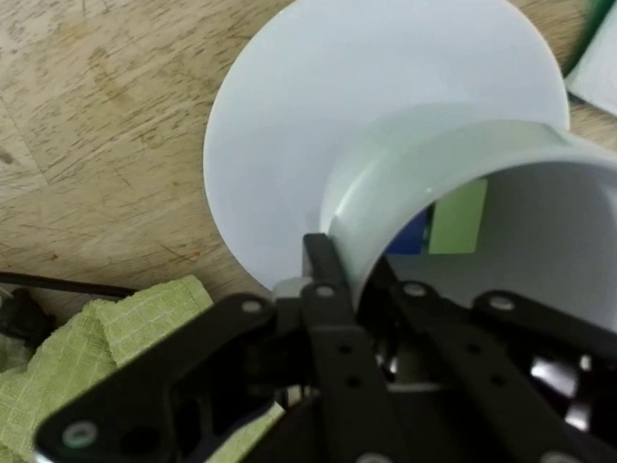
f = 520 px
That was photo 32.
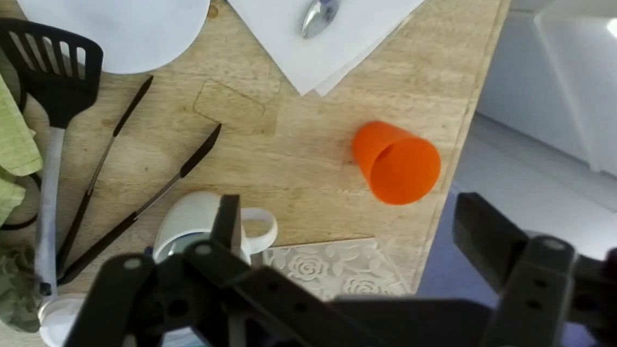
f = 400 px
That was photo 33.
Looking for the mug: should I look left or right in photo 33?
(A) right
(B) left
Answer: B
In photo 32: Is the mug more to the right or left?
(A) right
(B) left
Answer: A
